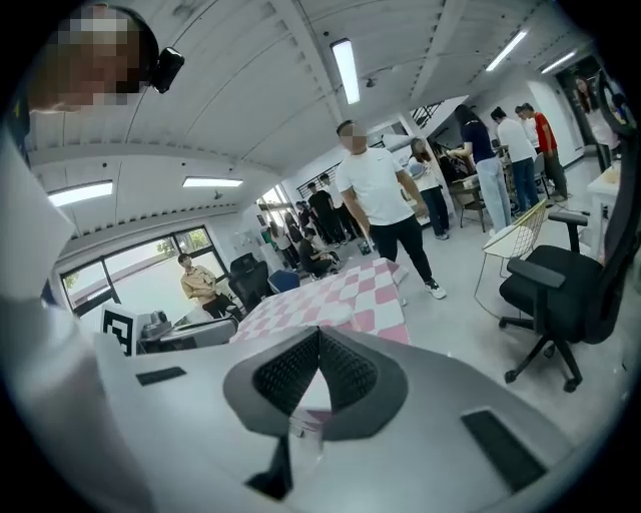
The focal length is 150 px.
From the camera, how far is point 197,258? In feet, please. 10.2
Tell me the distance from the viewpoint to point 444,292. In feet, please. 3.7
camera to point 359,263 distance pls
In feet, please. 9.7
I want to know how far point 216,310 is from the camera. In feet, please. 7.0
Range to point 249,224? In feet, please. 15.2
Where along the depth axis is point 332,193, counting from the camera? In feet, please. 11.4
